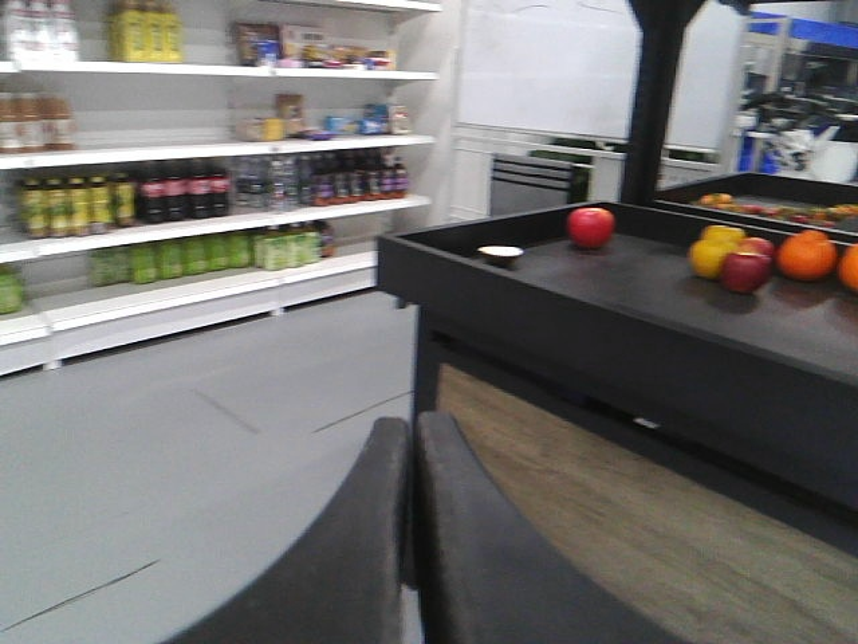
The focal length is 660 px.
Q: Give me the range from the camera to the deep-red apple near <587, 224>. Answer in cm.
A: The depth is 139.4 centimeters.
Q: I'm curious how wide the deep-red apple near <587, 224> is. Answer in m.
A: Best guess: 0.093 meters.
